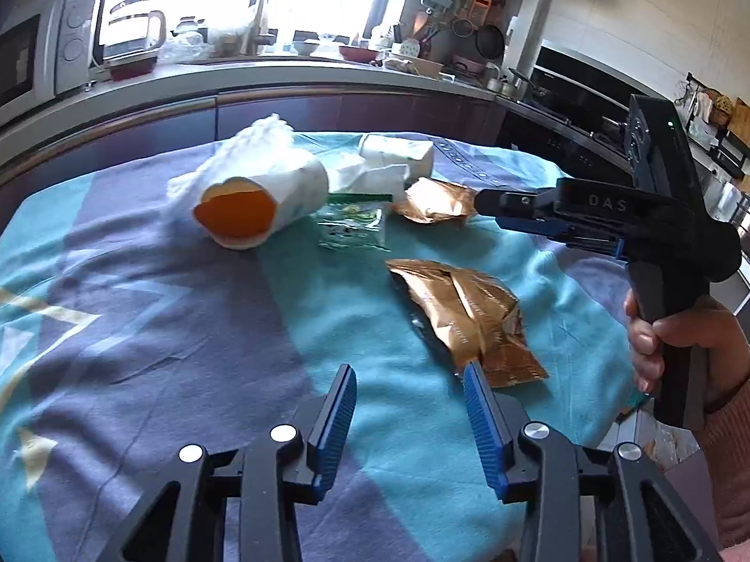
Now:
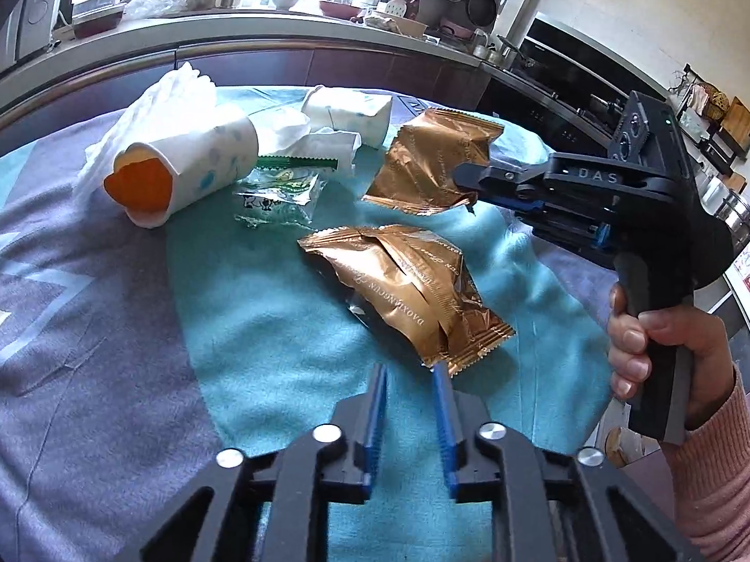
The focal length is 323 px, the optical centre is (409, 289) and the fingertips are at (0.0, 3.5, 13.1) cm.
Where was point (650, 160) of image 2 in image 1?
[655, 169]
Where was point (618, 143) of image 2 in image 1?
[628, 157]
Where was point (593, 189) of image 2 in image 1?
[602, 209]
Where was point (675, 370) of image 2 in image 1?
[690, 367]
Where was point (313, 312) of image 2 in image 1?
[394, 314]
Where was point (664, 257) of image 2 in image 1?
[674, 263]
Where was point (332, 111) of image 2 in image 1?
[385, 155]
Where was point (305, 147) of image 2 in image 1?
[363, 184]
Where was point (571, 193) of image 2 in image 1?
[582, 212]
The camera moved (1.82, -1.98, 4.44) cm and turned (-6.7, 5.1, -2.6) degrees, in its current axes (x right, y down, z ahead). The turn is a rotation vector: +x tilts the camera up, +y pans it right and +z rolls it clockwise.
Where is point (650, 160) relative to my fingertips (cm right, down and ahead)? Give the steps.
Same point in image 1: (655, 169)
Lens distortion: too large to triangulate
Estimated depth ≈ 14.4 cm
Right of the camera ≈ 14.7 cm
Down from the camera ≈ -7.8 cm
Offset = (right, down, depth) − fingertips = (14.7, -7.8, 14.4) − (0.0, 3.5, 13.1) = (14.7, -11.3, 1.3) cm
Between the fingers? no
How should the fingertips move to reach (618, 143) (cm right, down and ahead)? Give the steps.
Same point in image 1: (628, 157)
Lens distortion: too large to triangulate
Estimated depth ≈ 19.3 cm
Right of the camera ≈ 16.2 cm
Down from the camera ≈ -11.3 cm
Offset = (right, down, depth) − fingertips = (16.2, -11.3, 19.3) − (0.0, 3.5, 13.1) = (16.2, -14.8, 6.2) cm
Between the fingers? no
